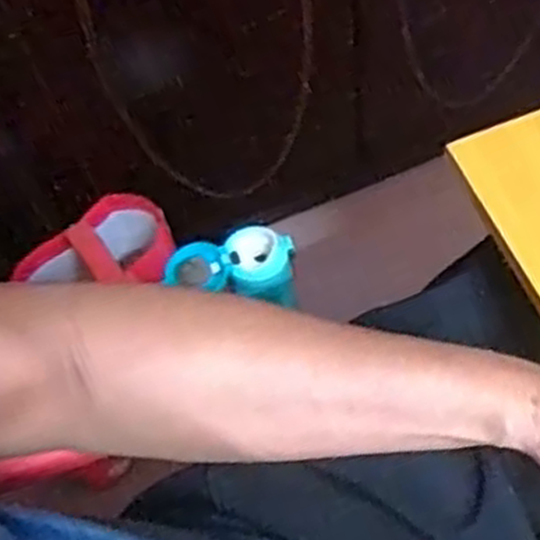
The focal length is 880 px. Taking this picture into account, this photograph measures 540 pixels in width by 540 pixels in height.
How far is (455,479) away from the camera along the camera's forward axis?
19.83 inches

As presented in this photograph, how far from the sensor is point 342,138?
101.8 centimetres

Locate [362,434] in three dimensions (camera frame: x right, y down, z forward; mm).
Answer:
(44, 79, 417)

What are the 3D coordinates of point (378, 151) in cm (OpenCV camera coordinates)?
(13.0, -13.9, 104.3)

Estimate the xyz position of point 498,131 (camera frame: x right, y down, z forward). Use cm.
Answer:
(14.4, -8.7, 54.7)

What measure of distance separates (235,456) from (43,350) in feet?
0.357

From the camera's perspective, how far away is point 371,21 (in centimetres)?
90.3

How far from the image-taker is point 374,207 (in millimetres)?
1085

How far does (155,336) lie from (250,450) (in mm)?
75

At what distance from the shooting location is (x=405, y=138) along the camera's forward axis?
40.72 inches

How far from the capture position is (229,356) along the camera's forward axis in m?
0.410

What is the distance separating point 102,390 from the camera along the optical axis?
41.4cm

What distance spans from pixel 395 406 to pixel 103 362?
13.3cm

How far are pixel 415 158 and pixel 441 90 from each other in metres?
0.100

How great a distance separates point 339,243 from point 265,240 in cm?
23.9

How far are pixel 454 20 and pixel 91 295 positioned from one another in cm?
65.7

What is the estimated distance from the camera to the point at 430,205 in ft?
3.485

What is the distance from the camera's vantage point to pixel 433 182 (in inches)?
41.84
